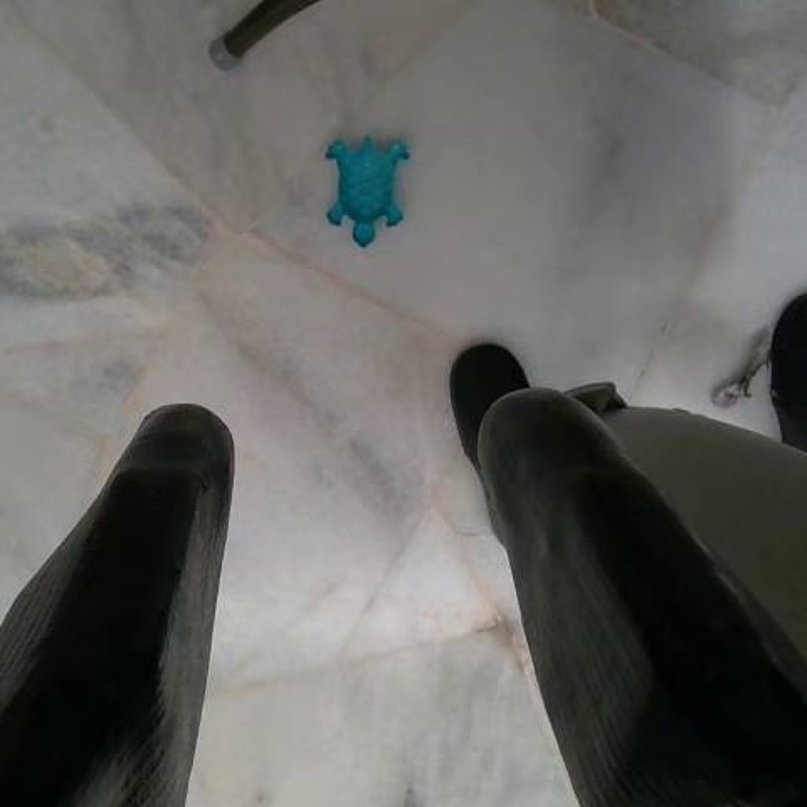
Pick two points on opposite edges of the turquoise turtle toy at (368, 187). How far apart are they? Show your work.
Real size ~ 8.9 cm
Opposite edges: (367, 137), (370, 242)
Size in pixels = sqrt((370 - 367)**2 + (242 - 137)**2) = 105 px
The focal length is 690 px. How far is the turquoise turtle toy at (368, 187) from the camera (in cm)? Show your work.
Distance from the camera = focal length * real size / size in pixels = 690 * 8.9 / 105 = 58.5 cm
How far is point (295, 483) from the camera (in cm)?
65.7
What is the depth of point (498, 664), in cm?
65.2
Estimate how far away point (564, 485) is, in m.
0.078
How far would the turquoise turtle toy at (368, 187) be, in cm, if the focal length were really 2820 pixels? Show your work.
Distance from the camera = focal length * real size / size in pixels = 2820 * 8.9 / 105 = 239.0 cm
